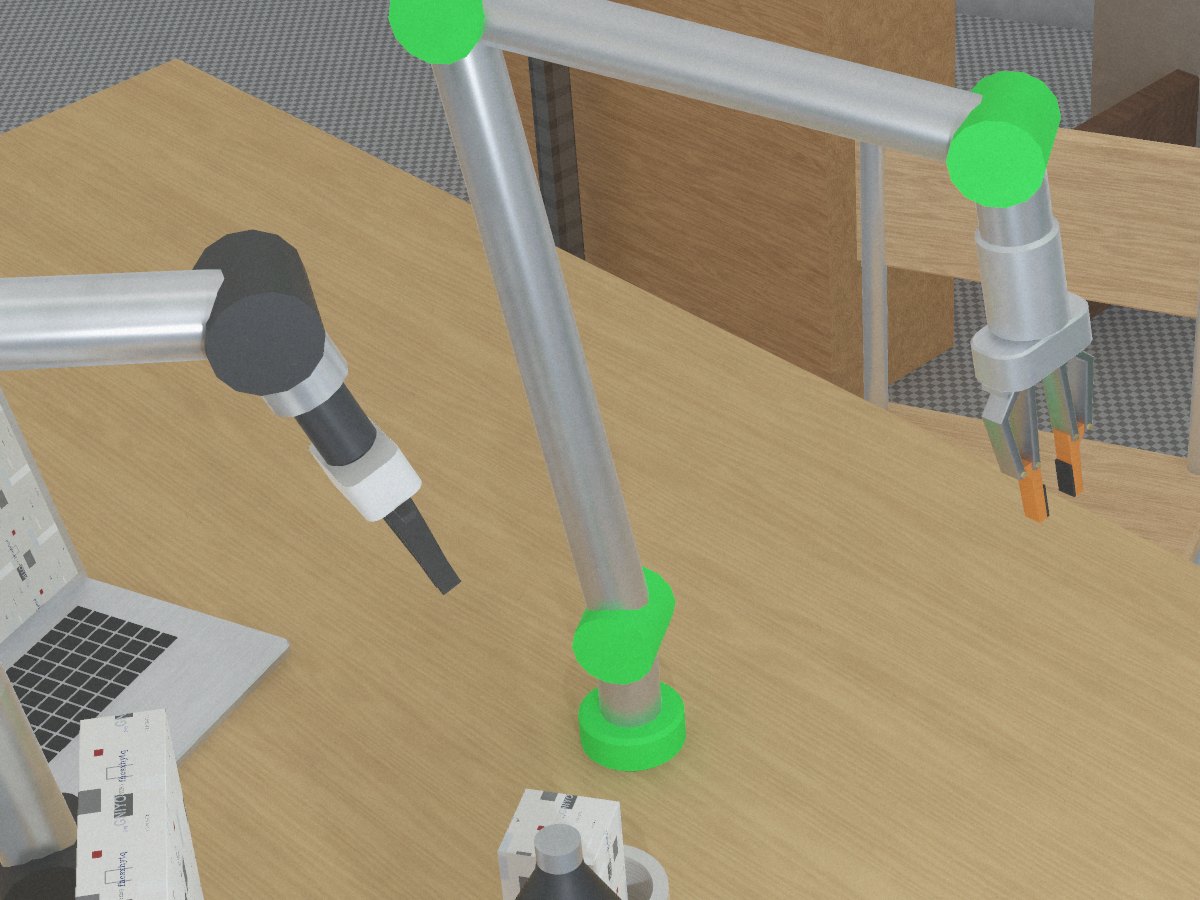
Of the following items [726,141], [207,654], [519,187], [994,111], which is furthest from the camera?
[726,141]

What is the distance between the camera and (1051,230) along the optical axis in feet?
6.350

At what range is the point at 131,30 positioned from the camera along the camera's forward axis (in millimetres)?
5285

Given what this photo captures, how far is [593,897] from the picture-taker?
5.873ft

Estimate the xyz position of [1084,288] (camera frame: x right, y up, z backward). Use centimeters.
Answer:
(52.6, 17.5, -304.1)

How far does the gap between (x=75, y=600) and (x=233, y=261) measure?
2.357 ft

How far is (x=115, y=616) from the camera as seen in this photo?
2499 millimetres

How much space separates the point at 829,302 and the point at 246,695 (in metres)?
1.702

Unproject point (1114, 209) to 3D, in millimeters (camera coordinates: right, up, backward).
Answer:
(546, 255, -2971)

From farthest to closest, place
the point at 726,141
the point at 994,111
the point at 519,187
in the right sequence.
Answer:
the point at 726,141 > the point at 519,187 > the point at 994,111

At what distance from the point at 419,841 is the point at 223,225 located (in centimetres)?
105.3

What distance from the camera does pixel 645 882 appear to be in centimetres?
214.3

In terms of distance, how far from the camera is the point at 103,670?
243.4 centimetres

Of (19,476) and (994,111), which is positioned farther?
(19,476)

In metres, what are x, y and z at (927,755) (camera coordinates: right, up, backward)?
(0.268, -0.250, -2.289)

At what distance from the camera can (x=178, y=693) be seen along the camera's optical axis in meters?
2.403

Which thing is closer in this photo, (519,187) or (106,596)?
(519,187)

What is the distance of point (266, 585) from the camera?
8.338 ft

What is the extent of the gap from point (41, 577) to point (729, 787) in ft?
2.188

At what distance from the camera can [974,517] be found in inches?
100.53

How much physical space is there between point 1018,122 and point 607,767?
700 millimetres

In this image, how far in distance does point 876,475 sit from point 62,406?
82.4 centimetres

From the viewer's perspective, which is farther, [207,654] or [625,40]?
[207,654]
